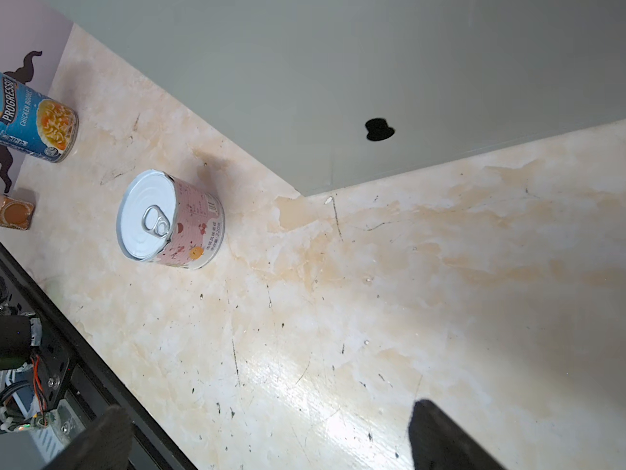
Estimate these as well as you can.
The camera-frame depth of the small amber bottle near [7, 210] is 0.420 m.
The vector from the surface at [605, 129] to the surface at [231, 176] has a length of 0.258 m.
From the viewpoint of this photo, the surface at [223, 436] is 0.257 m away.
